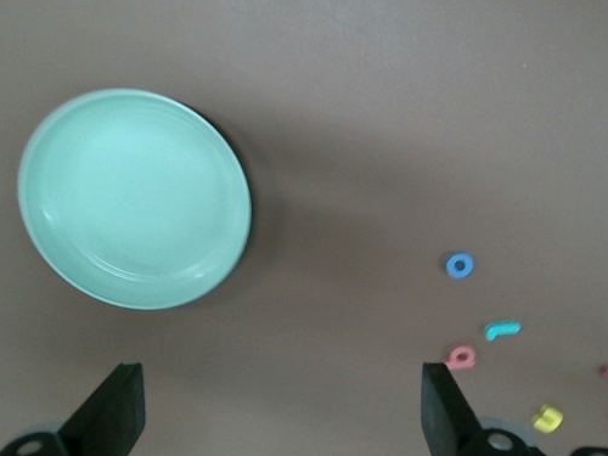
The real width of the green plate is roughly 20.0 cm.
